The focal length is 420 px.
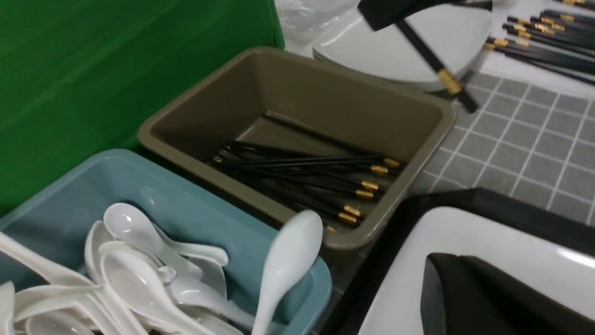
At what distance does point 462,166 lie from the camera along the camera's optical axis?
0.510m

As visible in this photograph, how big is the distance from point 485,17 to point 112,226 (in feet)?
2.079

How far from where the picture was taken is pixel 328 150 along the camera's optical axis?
0.547 meters

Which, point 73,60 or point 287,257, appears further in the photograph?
point 73,60

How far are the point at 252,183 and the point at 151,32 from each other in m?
0.202

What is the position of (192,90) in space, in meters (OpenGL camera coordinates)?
(-0.133, 0.102, -0.524)

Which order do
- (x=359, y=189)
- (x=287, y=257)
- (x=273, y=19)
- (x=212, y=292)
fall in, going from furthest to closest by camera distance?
(x=273, y=19)
(x=359, y=189)
(x=212, y=292)
(x=287, y=257)

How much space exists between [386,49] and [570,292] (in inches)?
17.80

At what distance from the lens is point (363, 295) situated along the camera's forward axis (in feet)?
1.306

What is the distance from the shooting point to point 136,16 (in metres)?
0.440

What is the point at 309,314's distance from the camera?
1.001 ft

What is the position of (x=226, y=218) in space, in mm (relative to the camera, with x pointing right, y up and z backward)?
(-66, -41, -379)

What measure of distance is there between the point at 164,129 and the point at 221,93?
9.5 centimetres

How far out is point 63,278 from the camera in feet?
1.306

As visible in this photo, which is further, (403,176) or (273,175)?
(273,175)

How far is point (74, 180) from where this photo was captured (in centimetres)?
42.9

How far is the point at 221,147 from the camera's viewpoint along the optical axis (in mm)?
566

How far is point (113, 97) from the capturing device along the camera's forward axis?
17.72 inches

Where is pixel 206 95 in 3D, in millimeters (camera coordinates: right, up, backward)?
(-118, 98, -534)

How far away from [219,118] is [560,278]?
421mm

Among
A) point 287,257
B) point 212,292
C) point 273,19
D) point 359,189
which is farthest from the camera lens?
point 273,19

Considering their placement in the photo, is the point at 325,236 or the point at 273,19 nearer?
the point at 325,236

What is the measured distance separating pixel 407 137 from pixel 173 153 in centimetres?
26.7
